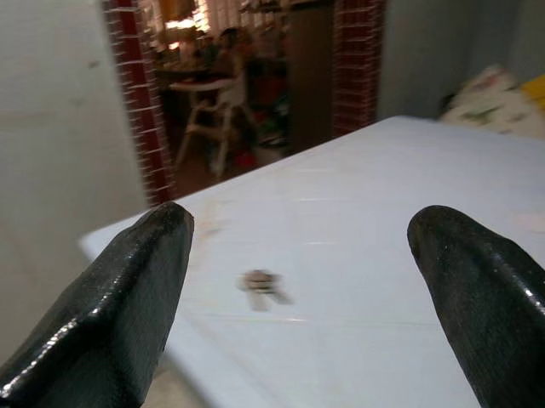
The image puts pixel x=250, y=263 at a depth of 0.364 metres.
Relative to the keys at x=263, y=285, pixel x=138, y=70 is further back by 0.449 metres.
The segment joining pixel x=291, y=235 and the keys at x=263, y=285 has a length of 0.093 metres.
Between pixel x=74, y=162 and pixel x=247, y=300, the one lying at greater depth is pixel x=74, y=162.
